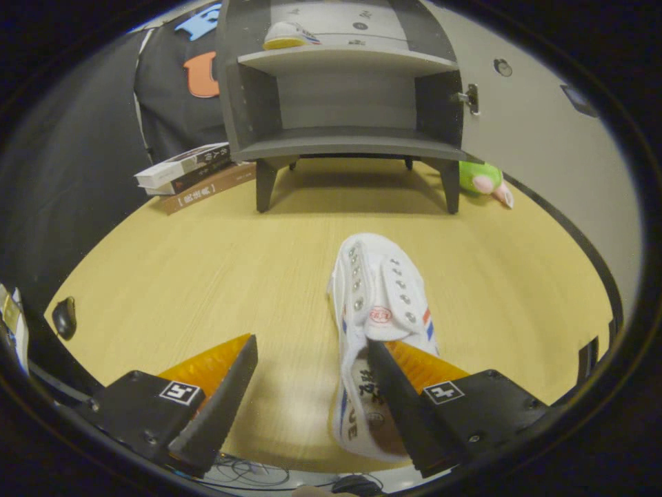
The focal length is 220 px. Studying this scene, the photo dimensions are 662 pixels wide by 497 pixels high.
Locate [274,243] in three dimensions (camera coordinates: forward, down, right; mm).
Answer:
(307, -8, -79)

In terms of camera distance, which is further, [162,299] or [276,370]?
[162,299]

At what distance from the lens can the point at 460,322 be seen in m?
0.183

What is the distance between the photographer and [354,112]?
455 mm

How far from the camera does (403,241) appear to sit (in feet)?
0.977

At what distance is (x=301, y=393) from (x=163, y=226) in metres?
0.444

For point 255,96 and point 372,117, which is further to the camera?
point 372,117

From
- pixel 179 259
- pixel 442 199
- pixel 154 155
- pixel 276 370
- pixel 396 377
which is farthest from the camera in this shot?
pixel 154 155

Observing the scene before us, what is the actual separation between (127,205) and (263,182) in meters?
0.725

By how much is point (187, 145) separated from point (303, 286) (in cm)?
83.4

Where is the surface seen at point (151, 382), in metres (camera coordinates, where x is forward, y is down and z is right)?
(0.053, 0.069, -0.077)

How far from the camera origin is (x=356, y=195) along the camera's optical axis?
1.428 feet

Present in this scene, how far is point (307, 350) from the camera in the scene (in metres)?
0.171

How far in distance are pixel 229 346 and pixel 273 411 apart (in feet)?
0.248

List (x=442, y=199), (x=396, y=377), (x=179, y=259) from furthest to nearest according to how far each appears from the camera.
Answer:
1. (x=442, y=199)
2. (x=179, y=259)
3. (x=396, y=377)

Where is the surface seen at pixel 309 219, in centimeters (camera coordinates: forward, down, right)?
(35.9, -5.4, -3.4)

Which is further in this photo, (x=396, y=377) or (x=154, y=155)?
(x=154, y=155)

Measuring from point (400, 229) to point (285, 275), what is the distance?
0.615 ft

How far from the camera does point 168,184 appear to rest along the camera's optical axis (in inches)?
14.97

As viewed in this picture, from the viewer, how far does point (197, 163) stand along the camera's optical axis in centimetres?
41.8

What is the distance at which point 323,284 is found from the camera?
23.8cm

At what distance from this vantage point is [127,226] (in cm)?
37.9

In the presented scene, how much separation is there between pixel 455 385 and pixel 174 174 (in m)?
0.566
